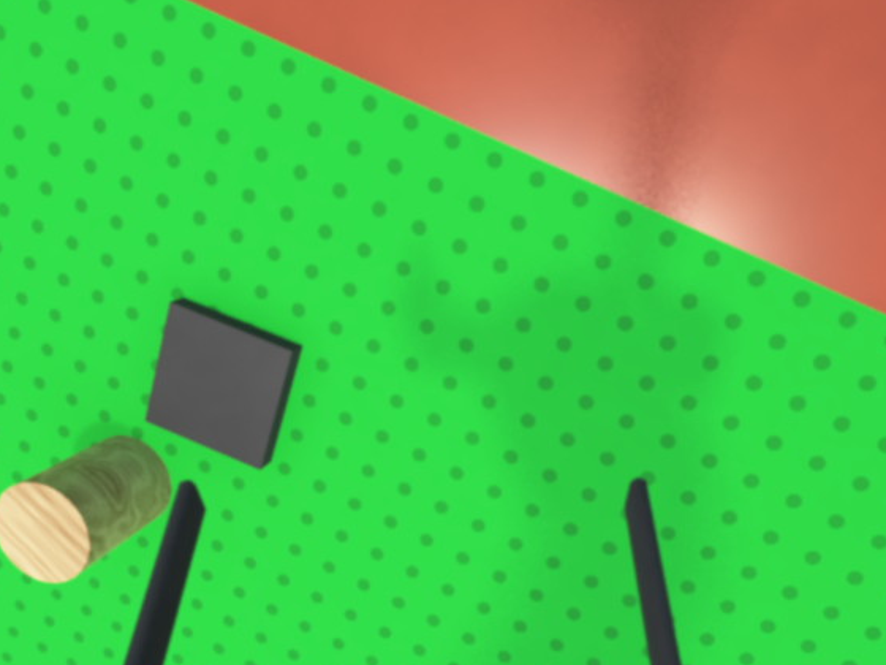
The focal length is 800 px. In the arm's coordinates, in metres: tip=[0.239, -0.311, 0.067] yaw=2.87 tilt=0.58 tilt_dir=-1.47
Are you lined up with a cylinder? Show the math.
Cylinder: at (81, 507)
Where the gripper would land: (541, 321)
Offset right in the picture ≈ -0.166 m
Offset up in the picture ≈ -0.069 m
Picture right, in the arm's axes = (cos(yaw), sin(yaw)) = (cos(2.87), sin(2.87)) = (-0.963, 0.268)
Picture up, in the arm's axes = (-sin(yaw), cos(yaw)) = (-0.268, -0.963)
Move = offset right * picture right + offset up * picture up = -0.166 * (-0.963, 0.268) + (-0.069) * (-0.268, -0.963) = (0.178, 0.022) m
Goal = tip + move = (0.239, -0.311) + (0.178, 0.022) = (0.417, -0.289) m
Distance to move = sqrt(0.178^2 + 0.022^2) = 0.179 m
Lined up (within 0.02 m)? 0.179 >= 0.02, so no
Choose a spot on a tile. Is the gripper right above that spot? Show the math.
Tile: at (222, 382)
Where the gripper would land: (541, 321)
Offset right in the picture ≈ -0.127 m
Offset up in the picture ≈ -0.029 m
Picture right, in the arm's axes = (cos(yaw), sin(yaw)) = (cos(2.87), sin(2.87)) = (-0.963, 0.268)
Picture up, in the arm's axes = (-sin(yaw), cos(yaw)) = (-0.268, -0.963)
Move = offset right * picture right + offset up * picture up = -0.127 * (-0.963, 0.268) + (-0.029) * (-0.268, -0.963) = (0.130, -0.006) m
Goal = tip + move = (0.239, -0.311) + (0.130, -0.006) = (0.369, -0.317) m
Distance to move = sqrt(0.130^2 + (-0.006)^2) = 0.130 m
Lined up (within 0.02 m)? 0.130 >= 0.02, so no
